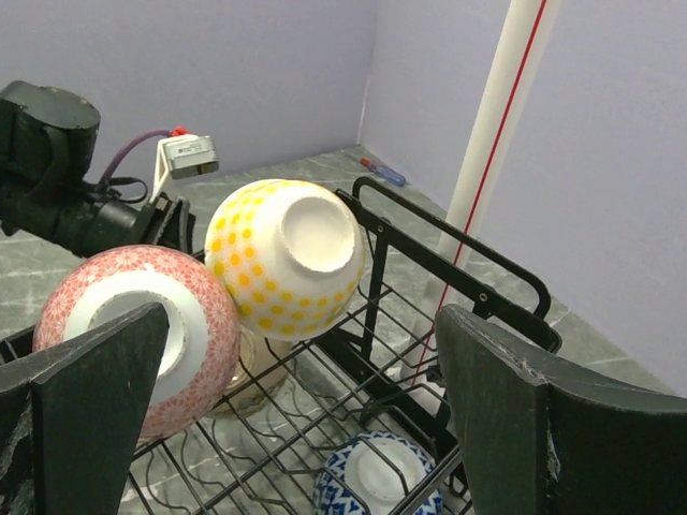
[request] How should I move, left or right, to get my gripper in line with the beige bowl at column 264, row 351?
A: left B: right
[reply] A
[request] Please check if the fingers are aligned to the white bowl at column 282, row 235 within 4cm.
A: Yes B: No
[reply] B
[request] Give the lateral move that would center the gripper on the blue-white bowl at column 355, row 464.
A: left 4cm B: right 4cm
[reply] B
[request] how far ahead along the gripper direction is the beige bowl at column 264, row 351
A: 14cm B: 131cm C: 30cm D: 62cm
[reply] A
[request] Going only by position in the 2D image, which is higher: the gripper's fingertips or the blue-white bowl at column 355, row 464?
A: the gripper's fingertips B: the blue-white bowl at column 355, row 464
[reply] A
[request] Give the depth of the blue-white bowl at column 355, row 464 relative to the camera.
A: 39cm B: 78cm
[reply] A
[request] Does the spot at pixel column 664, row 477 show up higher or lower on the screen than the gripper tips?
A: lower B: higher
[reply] A
